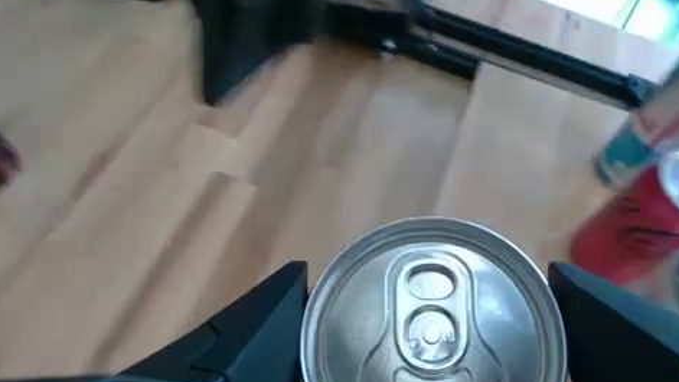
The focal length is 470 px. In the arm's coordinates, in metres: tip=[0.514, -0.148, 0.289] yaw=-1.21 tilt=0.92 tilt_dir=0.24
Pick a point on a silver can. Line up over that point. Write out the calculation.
Silver can: at (433, 345)
Spot straight below the gripper: (440, 282)
Error right in the image ≈ -0.005 m
Error up in the image ≈ -0.017 m
Image right, in the arm's axes = (cos(yaw), sin(yaw)) = (cos(-1.21), sin(-1.21)) = (0.353, -0.936)
Image up, in the arm's axes = (-sin(yaw), cos(yaw)) = (0.936, 0.353)
Move = error right × image right + error up × image up = -0.005 × (0.353, -0.936) + (-0.017) × (0.936, 0.353) = (-0.018, -0.001) m
Target = tip + move = (0.514, -0.148) + (-0.018, -0.001) = (0.496, -0.149) m
Length of the move = √((-0.018)² + (-0.001)²) = 0.018 m
Lined up before the move (within 0.02 m)? 0.018 < 0.02, so yes
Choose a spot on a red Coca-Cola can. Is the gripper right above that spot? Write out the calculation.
Red Coca-Cola can: at (676, 212)
Spot straight below the gripper: (440, 282)
Error right in the image ≈ 0.182 m
Error up in the image ≈ 0.103 m
Image right, in the arm's axes = (cos(yaw), sin(yaw)) = (cos(-1.21), sin(-1.21)) = (0.353, -0.936)
Image up, in the arm's axes = (-sin(yaw), cos(yaw)) = (0.936, 0.353)
Move = error right × image right + error up × image up = 0.182 × (0.353, -0.936) + 0.103 × (0.936, 0.353) = (0.161, -0.134) m
Target = tip + move = (0.514, -0.148) + (0.161, -0.134) = (0.675, -0.282) m
Length of the move = √(0.161² + (-0.134)²) = 0.209 m
Lined up (within 0.02 m)? 0.209 ≥ 0.02, so no
